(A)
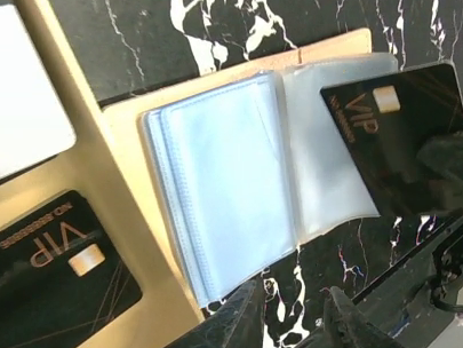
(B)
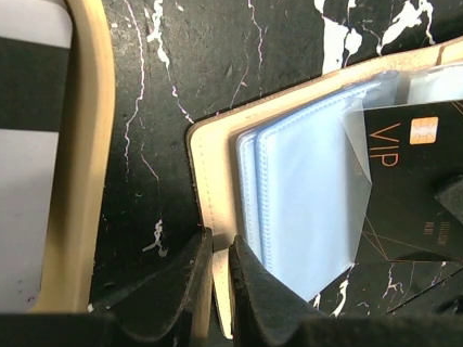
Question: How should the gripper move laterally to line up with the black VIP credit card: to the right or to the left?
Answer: Right

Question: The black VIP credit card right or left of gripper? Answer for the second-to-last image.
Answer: Left

